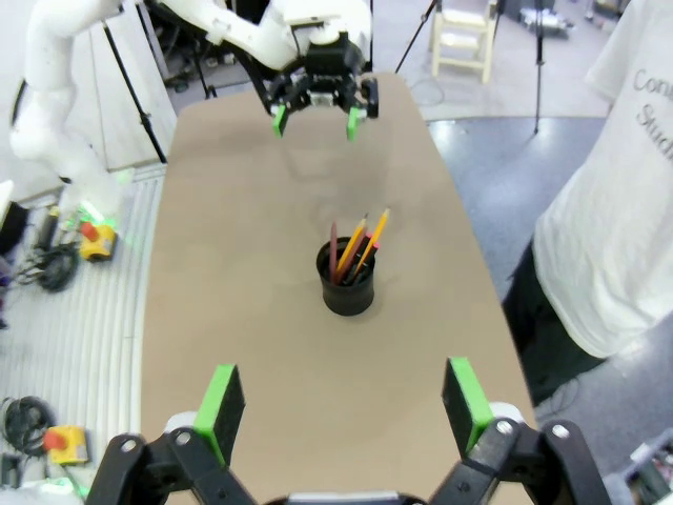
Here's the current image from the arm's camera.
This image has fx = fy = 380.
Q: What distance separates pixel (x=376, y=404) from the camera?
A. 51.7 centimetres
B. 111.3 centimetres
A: A. 51.7 centimetres
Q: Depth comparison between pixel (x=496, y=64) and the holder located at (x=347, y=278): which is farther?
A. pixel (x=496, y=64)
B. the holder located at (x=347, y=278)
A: A. pixel (x=496, y=64)
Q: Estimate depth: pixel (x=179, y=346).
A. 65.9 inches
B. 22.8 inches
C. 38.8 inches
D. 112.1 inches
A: B. 22.8 inches
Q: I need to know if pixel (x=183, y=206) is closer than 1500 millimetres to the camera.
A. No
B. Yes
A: B. Yes
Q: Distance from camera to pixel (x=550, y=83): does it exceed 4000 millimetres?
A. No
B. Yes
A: A. No
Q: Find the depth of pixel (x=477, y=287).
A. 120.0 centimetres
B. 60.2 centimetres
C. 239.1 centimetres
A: B. 60.2 centimetres
